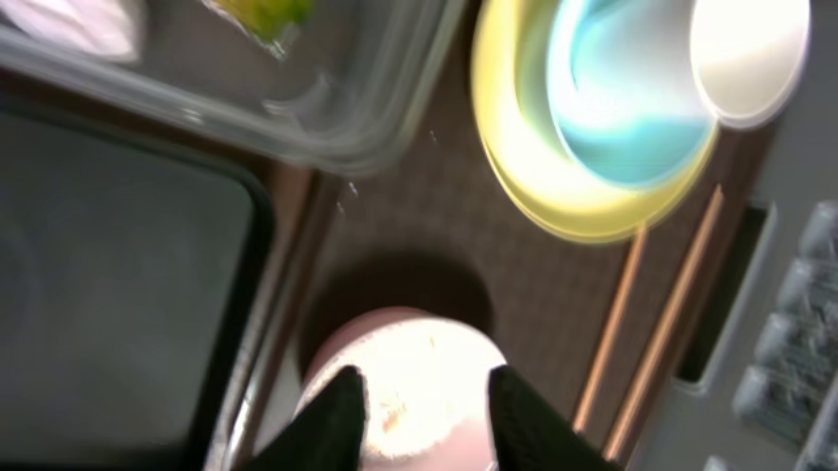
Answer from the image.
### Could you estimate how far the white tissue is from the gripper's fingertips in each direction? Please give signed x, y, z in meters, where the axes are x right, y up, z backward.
-0.117, 0.108, -0.049

